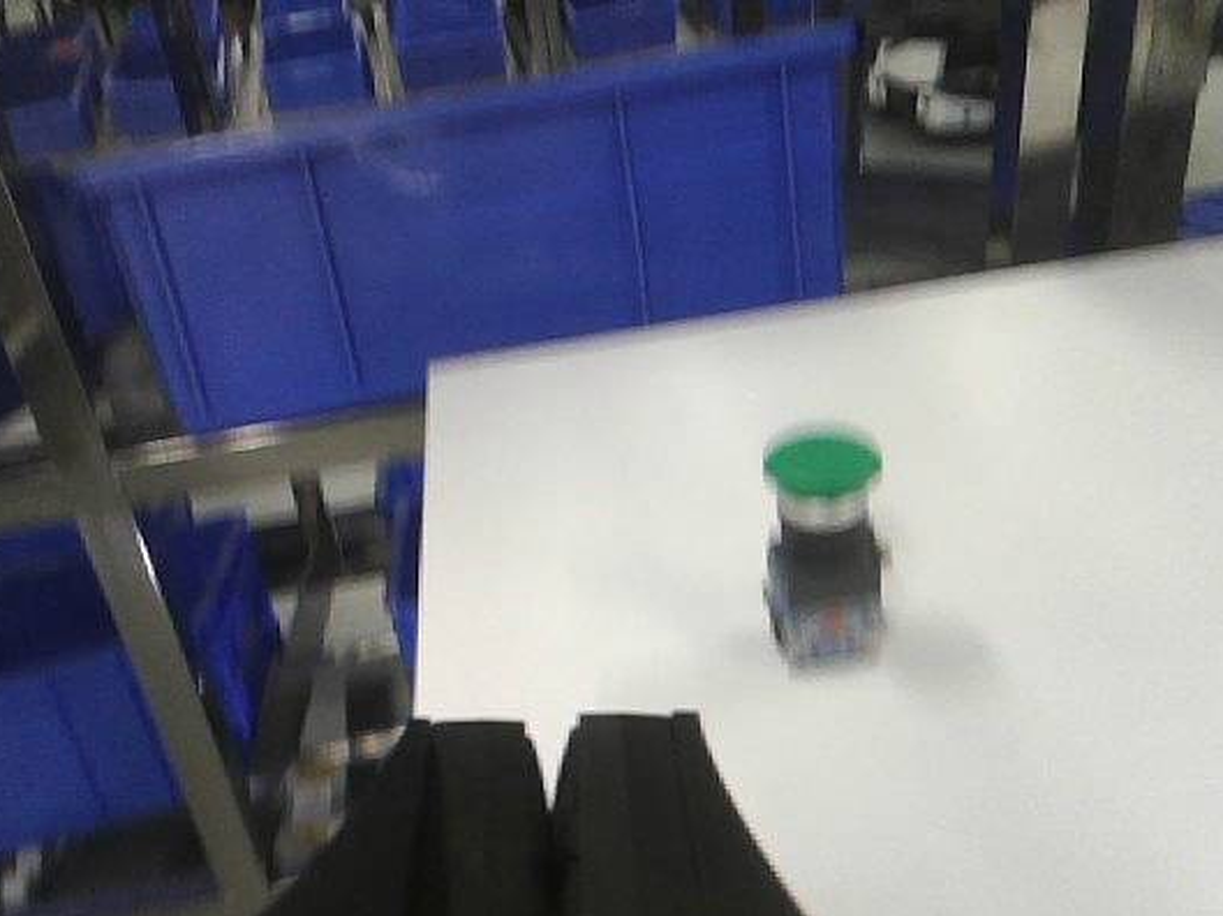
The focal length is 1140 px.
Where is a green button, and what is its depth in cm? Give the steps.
Position in the image: (819, 463)
Edge pixels: (766, 464), (879, 464)
Apparent span = 879 - 766 = 113 px
Real span ≈ 3.5 cm
Distance from the camera = focal length × real span / apparent span = 1140 × 3.5 / 113 = 35.3 cm
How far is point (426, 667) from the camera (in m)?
0.43
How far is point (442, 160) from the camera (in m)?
0.68
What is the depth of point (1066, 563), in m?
0.43
